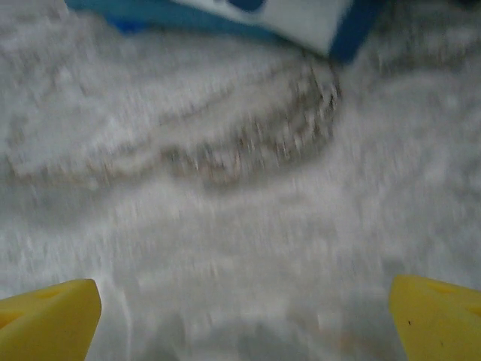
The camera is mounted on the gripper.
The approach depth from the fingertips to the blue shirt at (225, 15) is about 13.9 cm.
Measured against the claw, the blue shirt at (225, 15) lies left.
